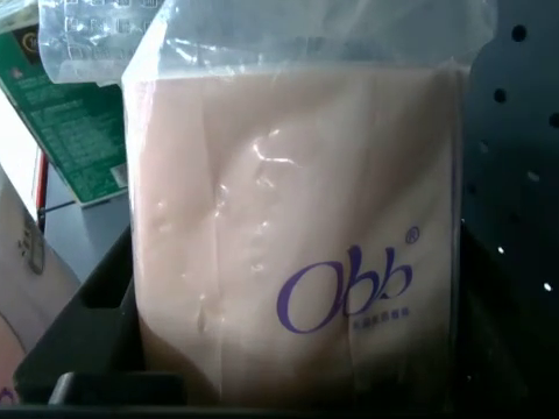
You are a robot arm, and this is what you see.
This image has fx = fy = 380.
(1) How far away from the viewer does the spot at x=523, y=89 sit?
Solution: 19.5 cm
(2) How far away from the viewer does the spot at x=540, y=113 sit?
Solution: 19.0 cm
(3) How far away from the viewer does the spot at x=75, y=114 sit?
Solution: 36.7 cm
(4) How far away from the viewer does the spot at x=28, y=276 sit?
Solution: 14.8 cm
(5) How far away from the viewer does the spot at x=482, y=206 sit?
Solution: 23.8 cm
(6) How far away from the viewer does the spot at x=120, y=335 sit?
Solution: 7.5 cm
